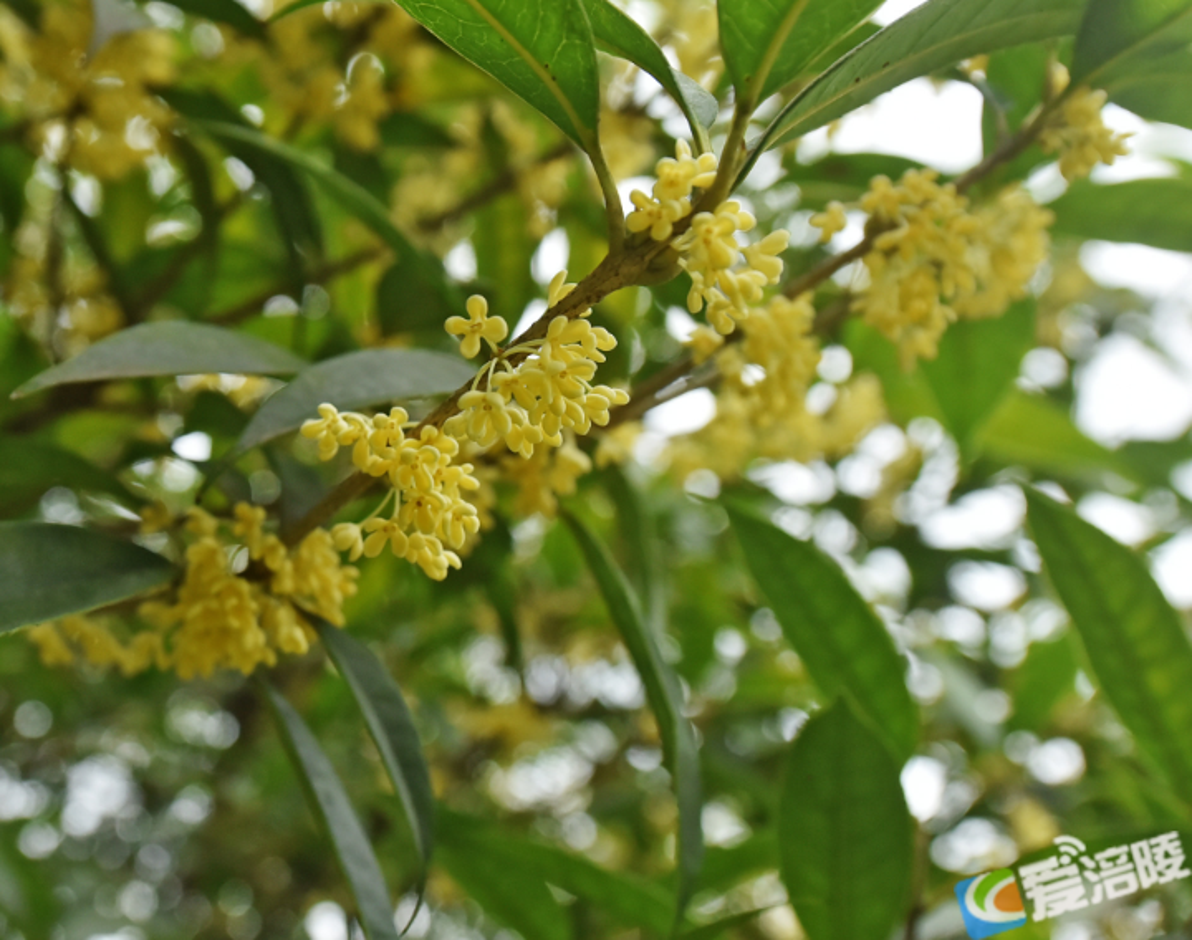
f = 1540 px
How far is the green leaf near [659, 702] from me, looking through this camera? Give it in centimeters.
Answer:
27.4
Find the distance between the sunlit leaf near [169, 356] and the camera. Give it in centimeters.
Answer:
24.3
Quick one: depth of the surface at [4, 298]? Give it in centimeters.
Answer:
40.3
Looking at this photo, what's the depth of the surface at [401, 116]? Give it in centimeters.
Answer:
40.3
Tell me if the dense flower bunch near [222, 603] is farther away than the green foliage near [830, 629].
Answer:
no
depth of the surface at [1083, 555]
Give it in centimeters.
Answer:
32.0
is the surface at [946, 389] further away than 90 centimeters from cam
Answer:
no
